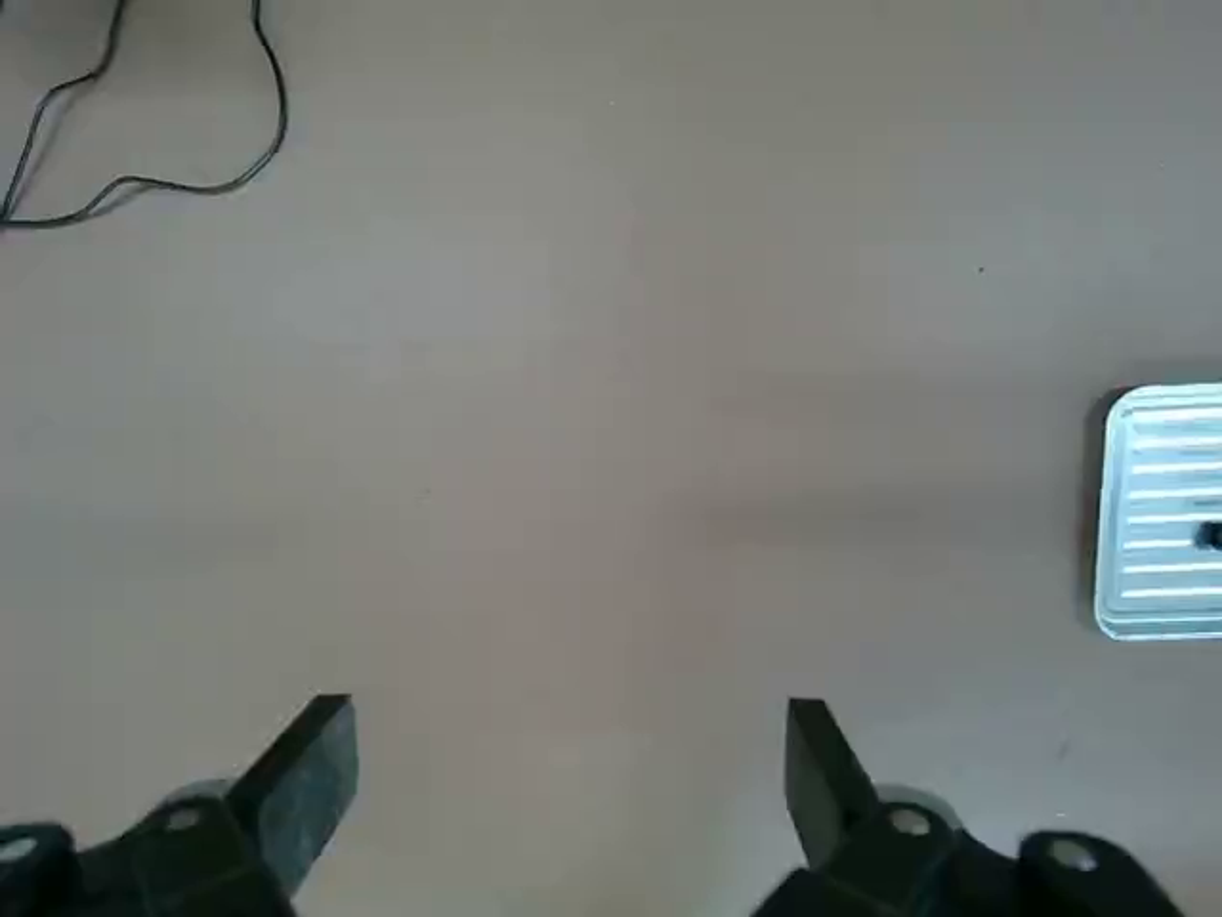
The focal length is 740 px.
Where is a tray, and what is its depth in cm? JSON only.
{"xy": [1158, 511], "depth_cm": 56.6}
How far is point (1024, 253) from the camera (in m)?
0.538
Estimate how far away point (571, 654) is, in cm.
60.4
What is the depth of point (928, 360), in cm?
55.3
